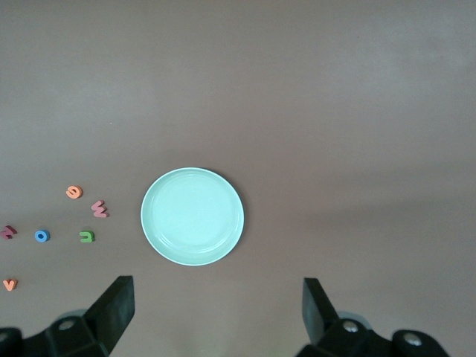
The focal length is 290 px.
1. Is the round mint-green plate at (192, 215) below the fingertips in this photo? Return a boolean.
false
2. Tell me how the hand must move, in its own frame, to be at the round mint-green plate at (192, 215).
left: 8.0 centimeters, then down: 5.9 centimeters, then forward: 40.8 centimeters
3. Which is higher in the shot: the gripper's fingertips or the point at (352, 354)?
the gripper's fingertips
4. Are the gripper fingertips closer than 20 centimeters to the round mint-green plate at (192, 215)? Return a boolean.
false
